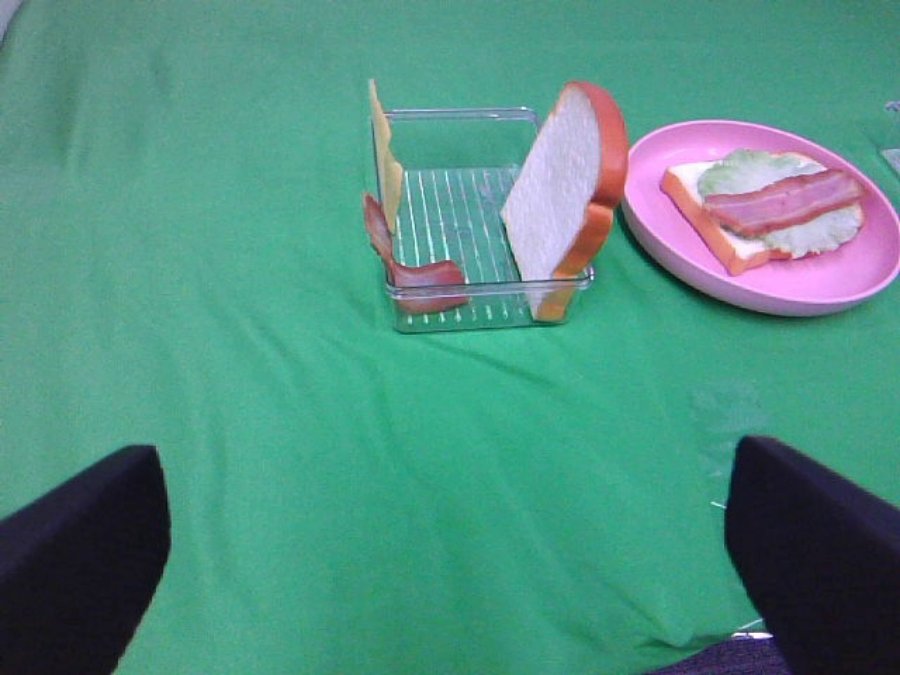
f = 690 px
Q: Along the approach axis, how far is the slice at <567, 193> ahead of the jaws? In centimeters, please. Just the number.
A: 32.7
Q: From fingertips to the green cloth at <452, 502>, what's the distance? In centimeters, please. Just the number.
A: 27.7
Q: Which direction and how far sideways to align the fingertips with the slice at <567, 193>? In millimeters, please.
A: 80 to the right
